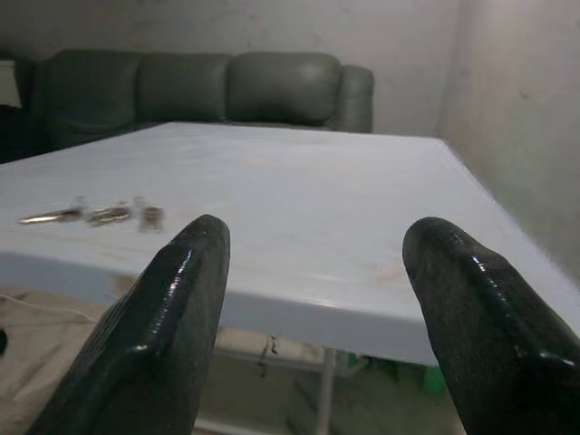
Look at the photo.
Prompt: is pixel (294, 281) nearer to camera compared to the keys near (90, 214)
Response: yes

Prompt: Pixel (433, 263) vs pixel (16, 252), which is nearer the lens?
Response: pixel (433, 263)

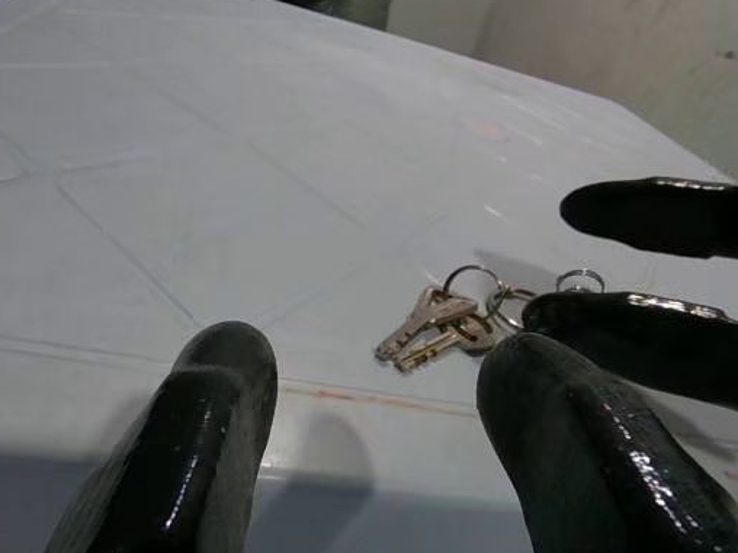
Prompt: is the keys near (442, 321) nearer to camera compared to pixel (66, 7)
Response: yes

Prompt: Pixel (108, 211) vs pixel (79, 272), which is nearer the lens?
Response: pixel (79, 272)

